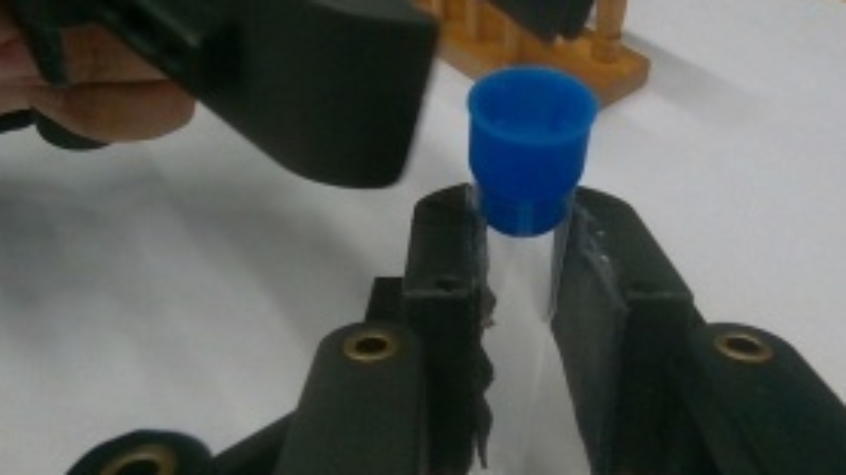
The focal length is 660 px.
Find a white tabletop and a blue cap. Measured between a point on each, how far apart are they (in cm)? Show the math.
White tabletop: at (841, 178), depth: about 29.3 cm
Blue cap: at (531, 147), depth: about 7.0 cm
Offset in the image plane: about 16.6 cm
Depth offset = 29.3 - 7.0 = 22.3 cm
Distance = sqrt(offset in the image plane^2 + depth offset^2) = sqrt(16.6^2 + 22.3^2) = 27.8 cm
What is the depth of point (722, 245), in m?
0.265
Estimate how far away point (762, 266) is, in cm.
25.7
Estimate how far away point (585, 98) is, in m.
0.074
